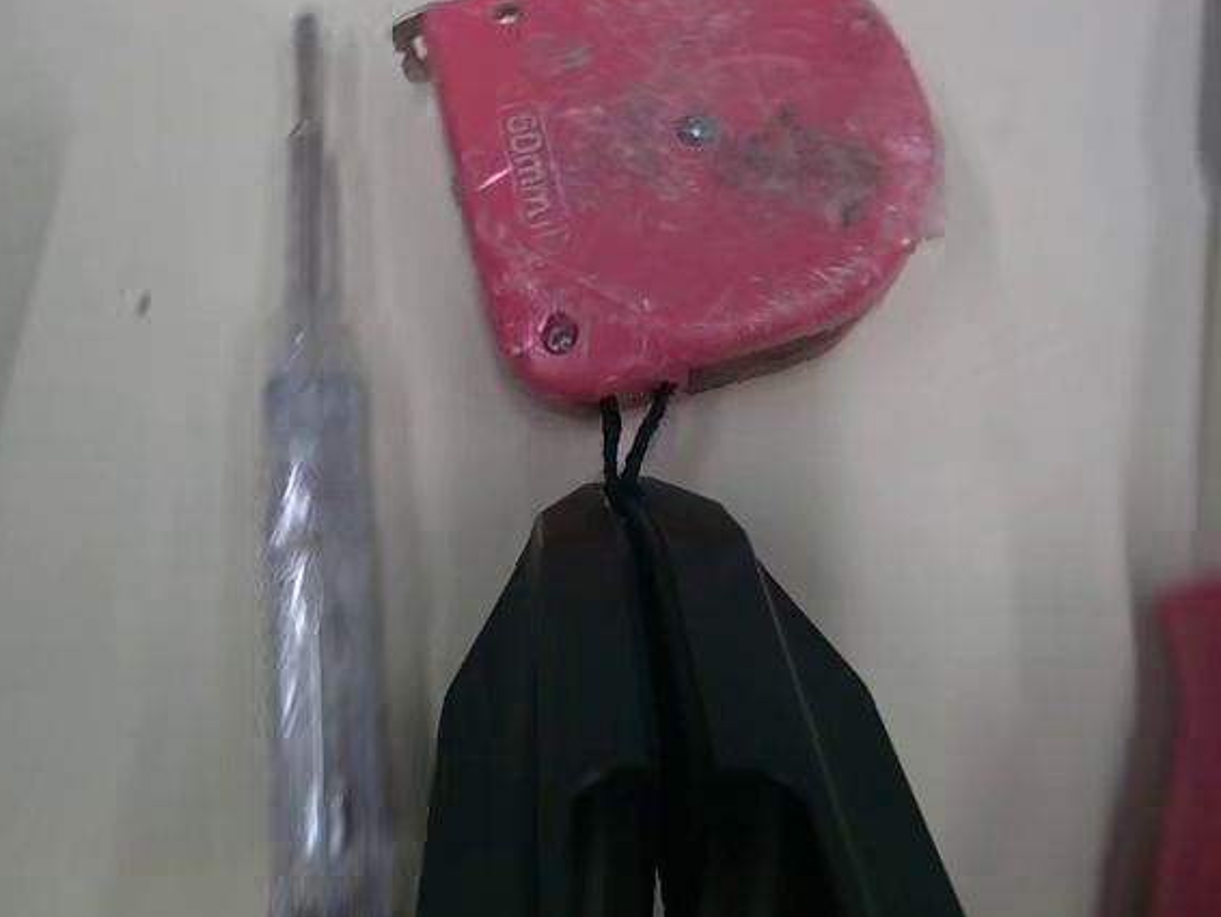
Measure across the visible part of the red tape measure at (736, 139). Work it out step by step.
Actual span ≈ 6.0 cm
Opposite edges: (466, 231), (918, 78)
Span in pixels = √((918 - 466)² + (231 - 78)²) = 477 px
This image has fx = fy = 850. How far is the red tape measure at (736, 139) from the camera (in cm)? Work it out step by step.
Depth = focal length · actual span / span in pixels = 850 · 6.0 / 477 = 10.7 cm
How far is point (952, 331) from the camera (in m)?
0.113
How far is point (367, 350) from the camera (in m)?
0.119
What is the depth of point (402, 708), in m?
0.099
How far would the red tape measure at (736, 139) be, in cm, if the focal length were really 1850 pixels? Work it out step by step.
Depth = focal length · actual span / span in pixels = 1850 · 6.0 / 477 = 23.3 cm
